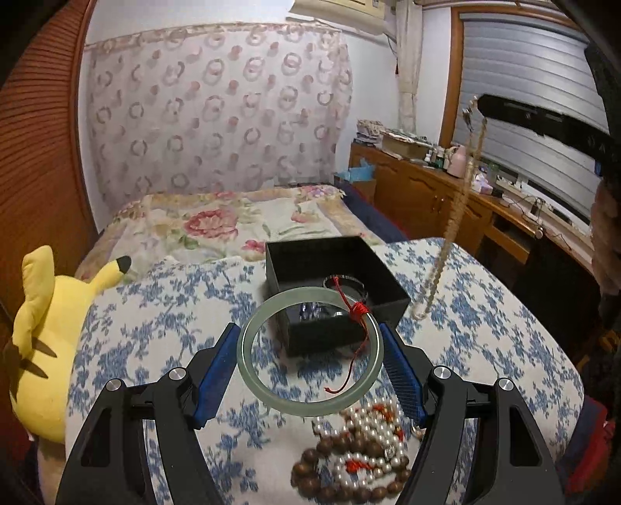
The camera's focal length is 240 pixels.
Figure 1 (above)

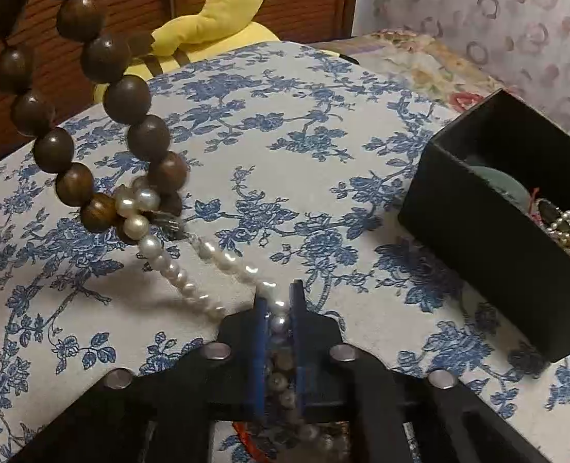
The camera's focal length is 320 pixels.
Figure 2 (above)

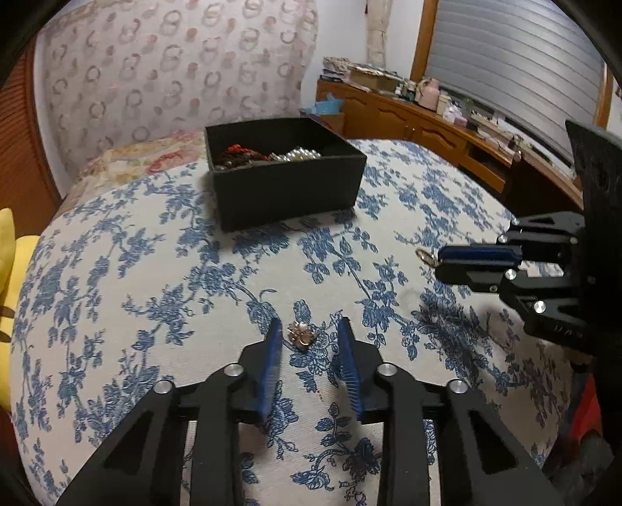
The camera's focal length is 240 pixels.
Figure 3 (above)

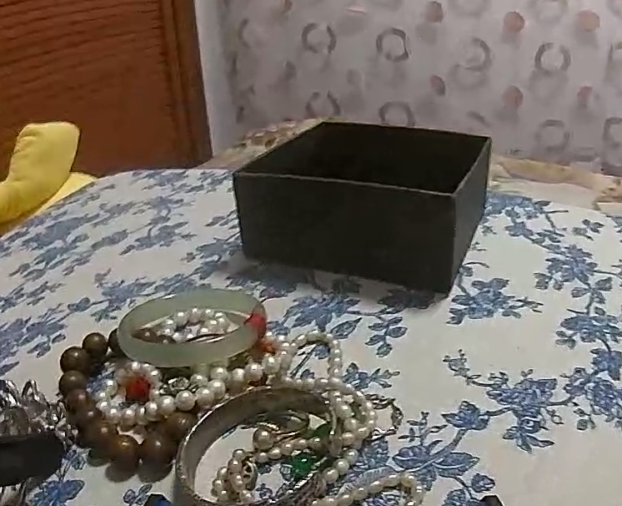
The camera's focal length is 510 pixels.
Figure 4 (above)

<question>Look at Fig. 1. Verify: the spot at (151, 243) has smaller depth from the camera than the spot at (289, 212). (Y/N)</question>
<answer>Y</answer>
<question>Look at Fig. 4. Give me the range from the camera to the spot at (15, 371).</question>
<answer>about 0.241m</answer>
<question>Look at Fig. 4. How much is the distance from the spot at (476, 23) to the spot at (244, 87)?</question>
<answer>about 1.086m</answer>
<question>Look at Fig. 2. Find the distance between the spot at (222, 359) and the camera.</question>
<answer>about 0.080m</answer>
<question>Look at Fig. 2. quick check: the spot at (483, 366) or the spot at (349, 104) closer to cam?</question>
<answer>the spot at (483, 366)</answer>
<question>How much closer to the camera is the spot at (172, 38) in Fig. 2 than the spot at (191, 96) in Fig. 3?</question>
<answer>0.923m</answer>
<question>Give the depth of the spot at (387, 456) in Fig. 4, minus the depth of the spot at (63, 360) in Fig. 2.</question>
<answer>0.062m</answer>
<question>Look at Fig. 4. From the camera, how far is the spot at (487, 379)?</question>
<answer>about 0.208m</answer>
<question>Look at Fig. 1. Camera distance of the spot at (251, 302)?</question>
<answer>about 0.282m</answer>
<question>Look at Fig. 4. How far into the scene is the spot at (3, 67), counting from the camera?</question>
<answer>about 0.842m</answer>
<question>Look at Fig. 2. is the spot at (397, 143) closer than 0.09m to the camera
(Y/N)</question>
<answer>N</answer>
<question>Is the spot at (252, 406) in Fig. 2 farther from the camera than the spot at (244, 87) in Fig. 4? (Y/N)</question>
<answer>N</answer>
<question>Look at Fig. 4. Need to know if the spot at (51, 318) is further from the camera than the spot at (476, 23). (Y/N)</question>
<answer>N</answer>
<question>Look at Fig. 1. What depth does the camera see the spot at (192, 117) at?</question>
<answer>about 1.454m</answer>
